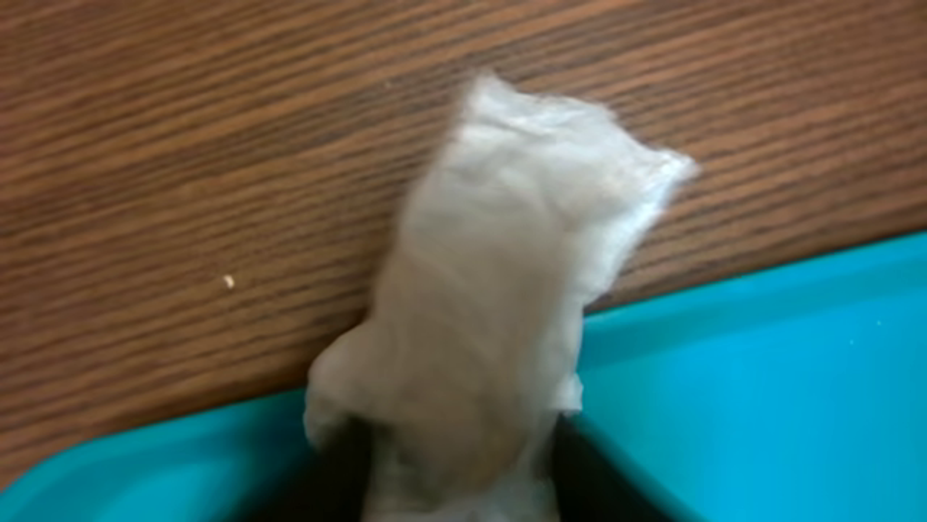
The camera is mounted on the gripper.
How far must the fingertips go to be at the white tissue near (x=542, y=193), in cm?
5 cm in a straight line.
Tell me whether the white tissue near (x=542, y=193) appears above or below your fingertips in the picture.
In the picture, the white tissue near (x=542, y=193) is above the fingertips.
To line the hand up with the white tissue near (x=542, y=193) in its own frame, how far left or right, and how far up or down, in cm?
You'd move 2 cm to the right and 4 cm up.
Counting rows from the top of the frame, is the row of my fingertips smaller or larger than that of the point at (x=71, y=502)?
The row number is smaller for the fingertips.
